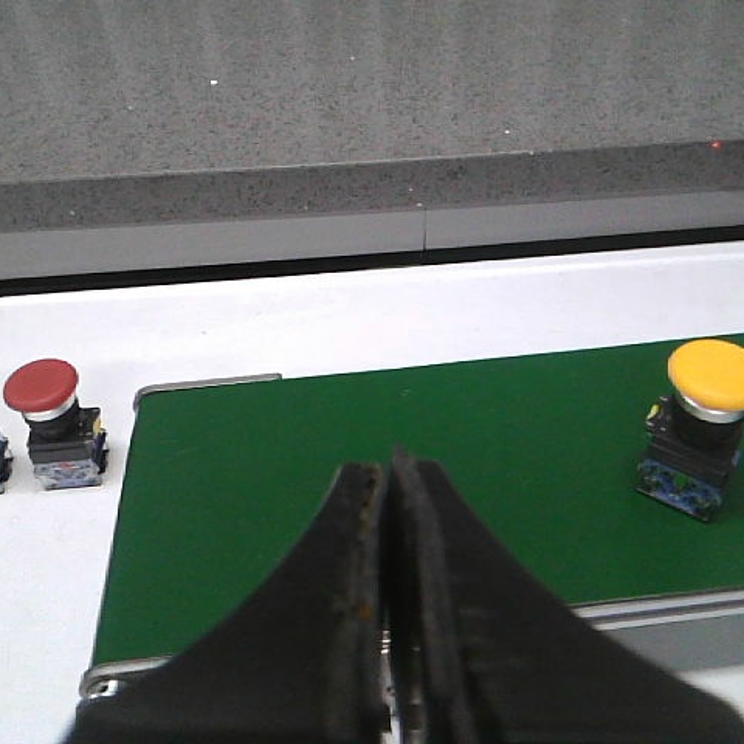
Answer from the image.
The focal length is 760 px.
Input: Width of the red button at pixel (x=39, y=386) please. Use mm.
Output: 38 mm.
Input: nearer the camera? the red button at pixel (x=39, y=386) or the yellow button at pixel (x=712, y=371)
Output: The yellow button.
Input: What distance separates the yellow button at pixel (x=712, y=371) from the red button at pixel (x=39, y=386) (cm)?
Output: 33.5 cm.
